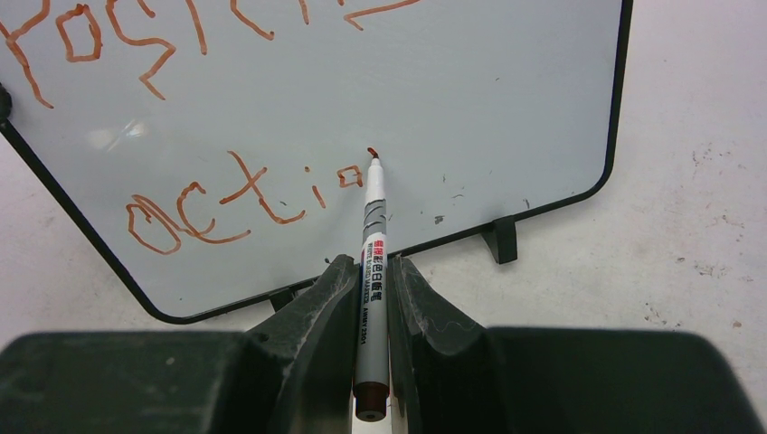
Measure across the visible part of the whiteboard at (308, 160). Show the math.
True span ≈ 31.2 cm
Edges: (27, 160), (610, 160)
Span in the image = 610 - 27 = 583 px
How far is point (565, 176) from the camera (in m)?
0.25
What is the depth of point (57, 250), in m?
0.30
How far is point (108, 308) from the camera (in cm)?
27.4
